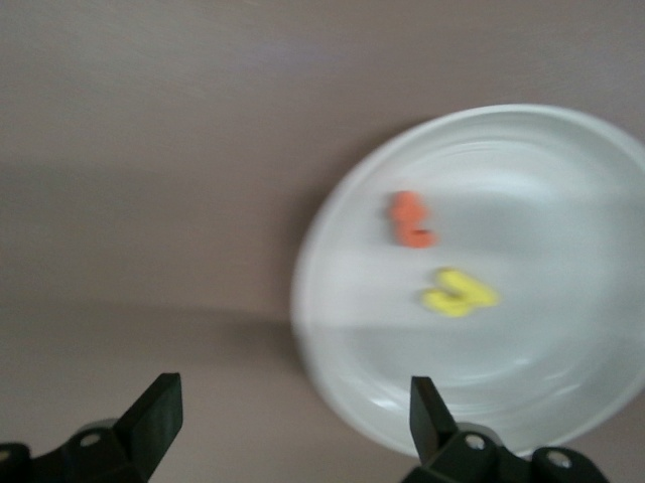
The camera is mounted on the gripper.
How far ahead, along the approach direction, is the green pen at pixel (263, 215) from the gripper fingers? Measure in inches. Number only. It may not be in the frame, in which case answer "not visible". not visible
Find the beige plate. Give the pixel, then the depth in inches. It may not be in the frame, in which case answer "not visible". (564, 162), 7.9 inches
